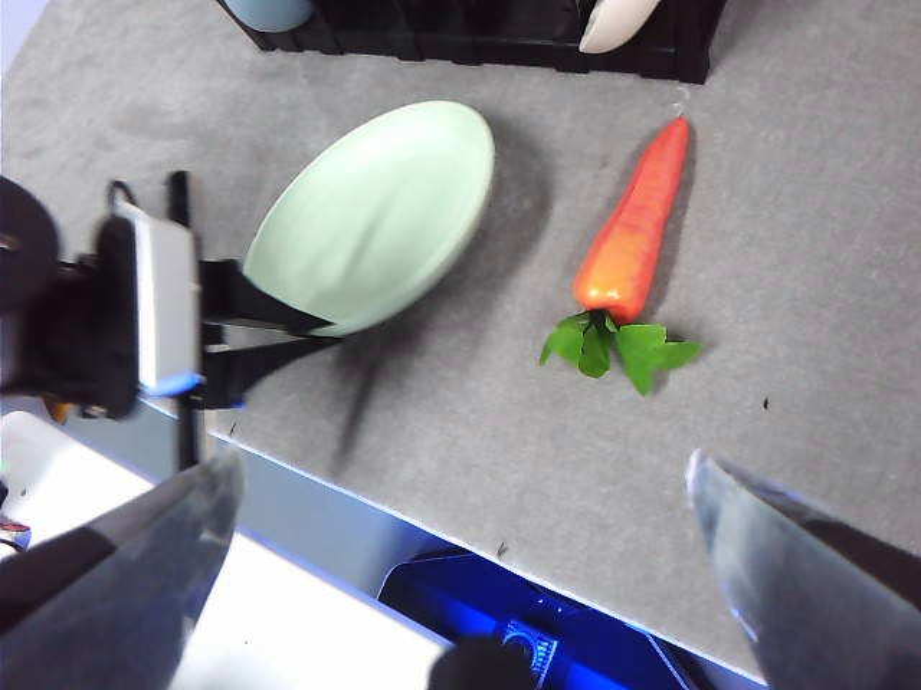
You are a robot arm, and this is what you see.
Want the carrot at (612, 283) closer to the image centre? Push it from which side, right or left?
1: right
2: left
1
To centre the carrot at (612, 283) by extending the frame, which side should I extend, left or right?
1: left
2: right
2
